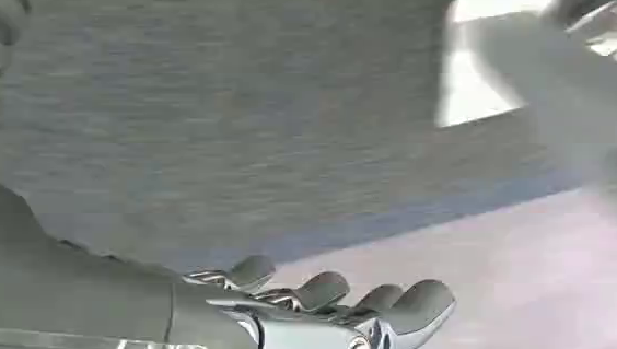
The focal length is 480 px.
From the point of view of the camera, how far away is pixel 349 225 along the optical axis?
1307mm

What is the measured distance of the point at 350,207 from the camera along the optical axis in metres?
1.278

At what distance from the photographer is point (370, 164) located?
1232mm

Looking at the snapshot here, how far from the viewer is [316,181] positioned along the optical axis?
1.199 meters

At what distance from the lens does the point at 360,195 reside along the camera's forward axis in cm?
127.0

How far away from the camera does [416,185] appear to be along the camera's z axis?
1.321 metres
